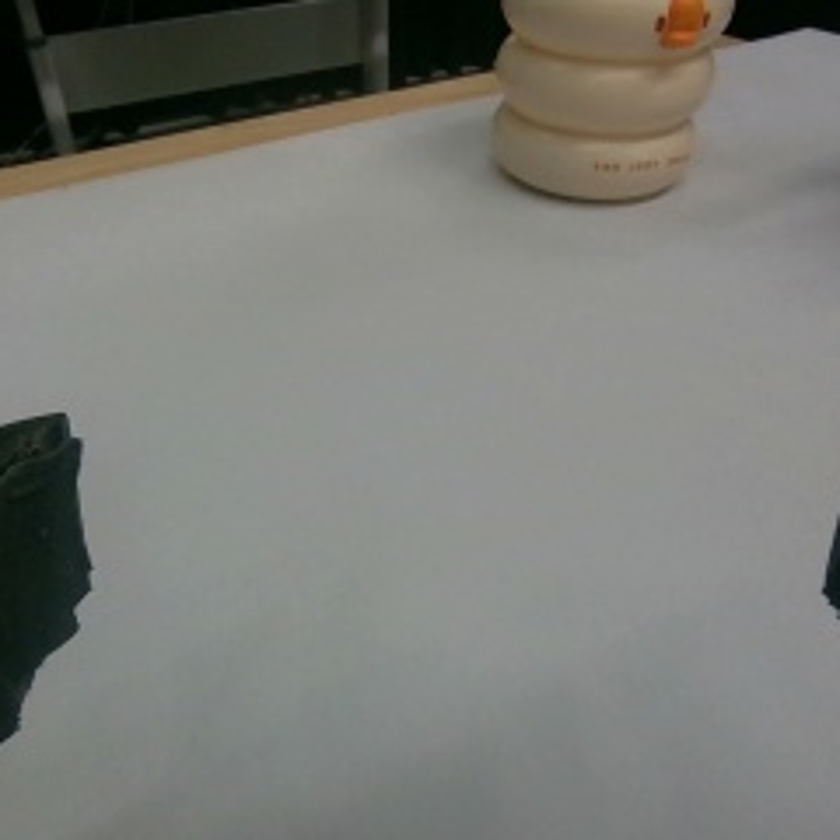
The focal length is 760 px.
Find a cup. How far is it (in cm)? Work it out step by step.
Pixel: (603, 106)
Opposite edges: (502, 101), (701, 101)
Size in pixels = 701 - 502 = 199 px
Real size ≈ 9.1 cm
Distance = focal length * real size / size in pixels = 760 * 9.1 / 199 = 34.8 cm
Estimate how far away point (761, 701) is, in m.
0.174
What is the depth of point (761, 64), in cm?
53.8
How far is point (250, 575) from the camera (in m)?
0.202
